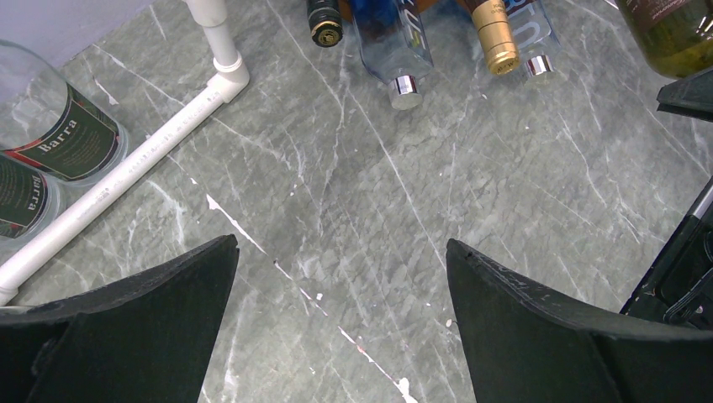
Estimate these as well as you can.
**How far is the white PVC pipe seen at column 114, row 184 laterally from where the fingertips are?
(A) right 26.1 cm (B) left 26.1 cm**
B

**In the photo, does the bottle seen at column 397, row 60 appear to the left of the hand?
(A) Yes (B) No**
B

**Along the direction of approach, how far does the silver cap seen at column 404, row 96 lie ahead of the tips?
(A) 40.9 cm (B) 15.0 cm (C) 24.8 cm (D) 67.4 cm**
C

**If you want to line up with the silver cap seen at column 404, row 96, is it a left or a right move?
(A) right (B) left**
A

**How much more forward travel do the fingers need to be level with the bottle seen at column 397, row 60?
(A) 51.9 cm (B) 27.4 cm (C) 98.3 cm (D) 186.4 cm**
B

